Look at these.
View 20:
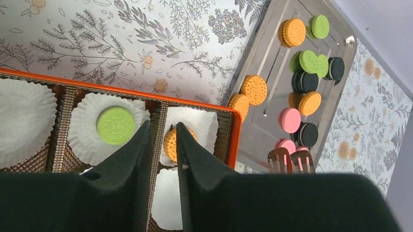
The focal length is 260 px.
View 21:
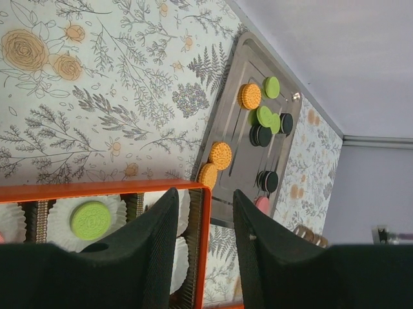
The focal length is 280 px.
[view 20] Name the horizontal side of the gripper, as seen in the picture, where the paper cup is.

Left.

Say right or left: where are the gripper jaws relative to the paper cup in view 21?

Right.

